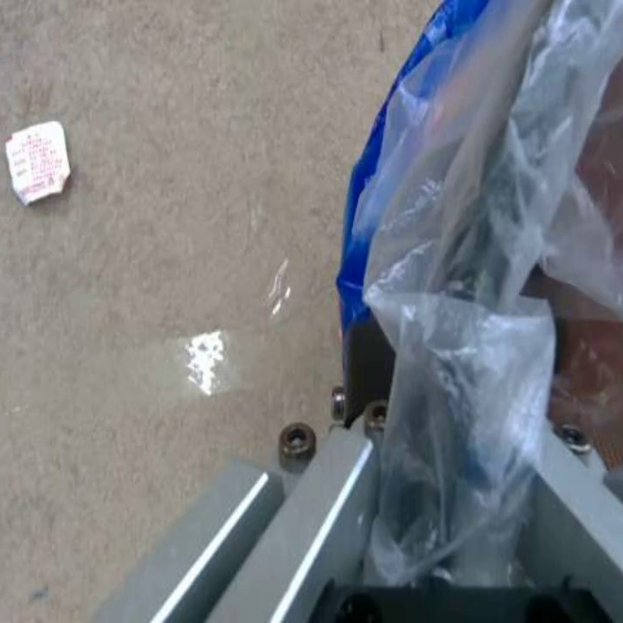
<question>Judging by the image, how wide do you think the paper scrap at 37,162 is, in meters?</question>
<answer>0.05 meters</answer>
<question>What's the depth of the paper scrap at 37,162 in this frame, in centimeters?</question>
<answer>36 centimeters</answer>
